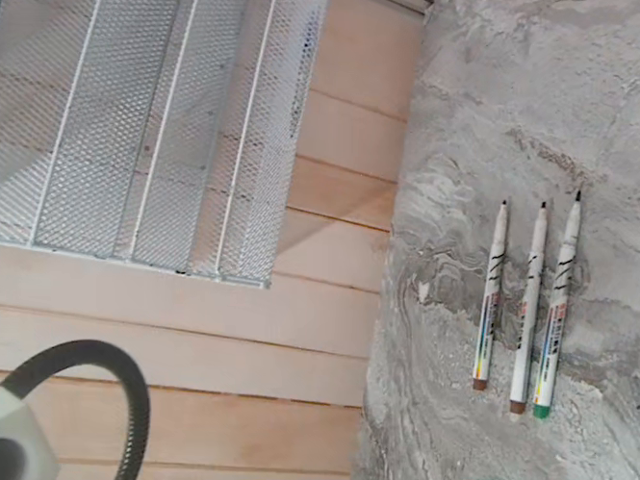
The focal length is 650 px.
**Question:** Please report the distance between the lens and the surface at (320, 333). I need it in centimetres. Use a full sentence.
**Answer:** The photo places the surface at (320, 333) at a depth of 74.0 cm.

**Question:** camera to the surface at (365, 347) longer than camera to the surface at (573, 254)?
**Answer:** Yes

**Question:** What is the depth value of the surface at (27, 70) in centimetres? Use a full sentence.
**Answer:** The distance between the camera and the surface at (27, 70) comes out to 64.9 cm.

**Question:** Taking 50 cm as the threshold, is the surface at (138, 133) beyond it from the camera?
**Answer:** Yes

